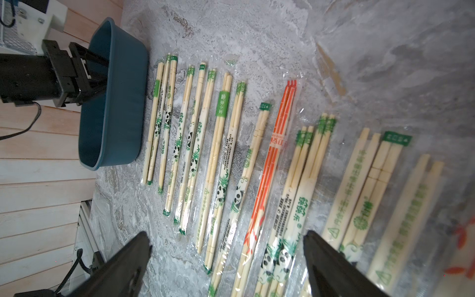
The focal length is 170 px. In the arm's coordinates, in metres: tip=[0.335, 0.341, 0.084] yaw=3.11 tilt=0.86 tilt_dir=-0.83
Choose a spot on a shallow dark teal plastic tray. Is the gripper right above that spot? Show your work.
Shallow dark teal plastic tray: at (111, 113)
Where the gripper would land: (276, 216)
Offset right in the picture ~ -0.242 m
Offset up in the picture ~ 0.113 m
Picture right, in the arm's axes = (cos(yaw), sin(yaw)) = (cos(3.11), sin(3.11)) = (-1.000, 0.032)
Picture up, in the arm's axes = (-sin(yaw), cos(yaw)) = (-0.032, -1.000)
Move = offset right * picture right + offset up * picture up = -0.242 * (-1.000, 0.032) + 0.113 * (-0.032, -1.000) = (0.238, -0.121) m
New position = tip + move = (0.335, 0.341) + (0.238, -0.121) = (0.573, 0.220) m
Length of the move = sqrt(0.238**2 + (-0.121)**2) = 0.267 m
Lined up (within 0.02 m)? 0.267 >= 0.02, so no
